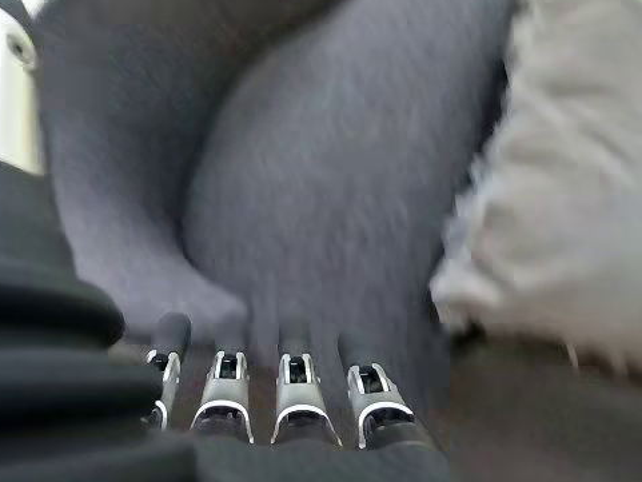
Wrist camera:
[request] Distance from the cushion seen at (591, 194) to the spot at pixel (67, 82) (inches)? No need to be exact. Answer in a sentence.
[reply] The estimated distance from the cushion seen at (591, 194) to the spot at pixel (67, 82) is 32 inches.
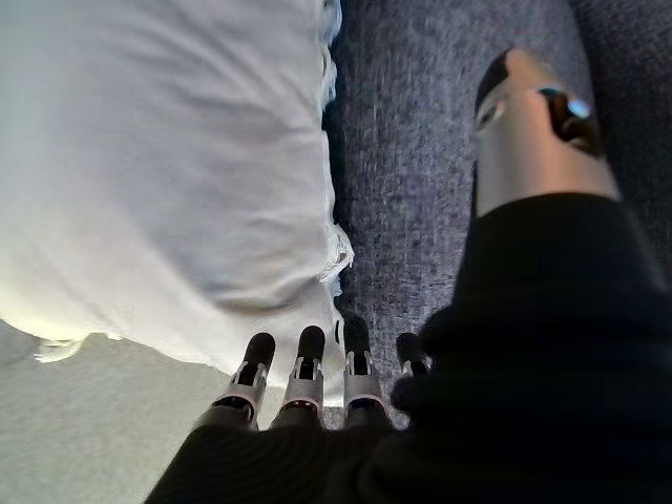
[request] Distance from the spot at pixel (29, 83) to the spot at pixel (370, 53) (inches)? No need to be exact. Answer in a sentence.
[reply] The estimated distance from the spot at pixel (29, 83) to the spot at pixel (370, 53) is 8 inches.
